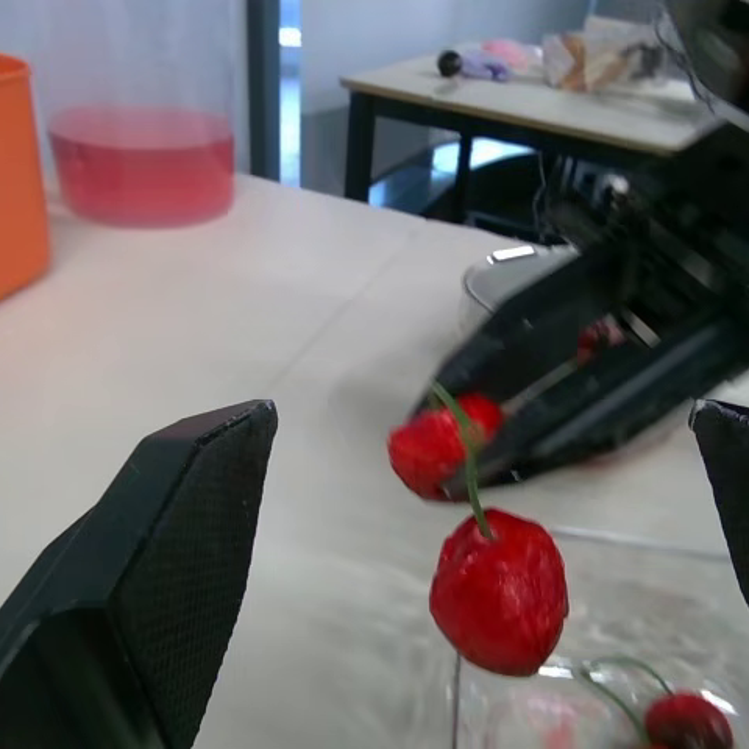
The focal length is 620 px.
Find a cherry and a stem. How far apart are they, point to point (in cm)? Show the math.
Cherry: pixel (682, 721), depth ≈ 22.9 cm
Stem: pixel (481, 518), depth ≈ 11.2 cm
Gap in the image plane ≈ 13.4 cm
Depth gap = 22.9 − 11.2 = 11.7 cm
Total distance = √(gap in the image plane² + depth gap²) = √(13.4² + 11.7²) = 17.8 cm
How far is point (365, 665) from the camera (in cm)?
24.7
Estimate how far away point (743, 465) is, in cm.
8.7
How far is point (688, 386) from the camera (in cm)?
13.1
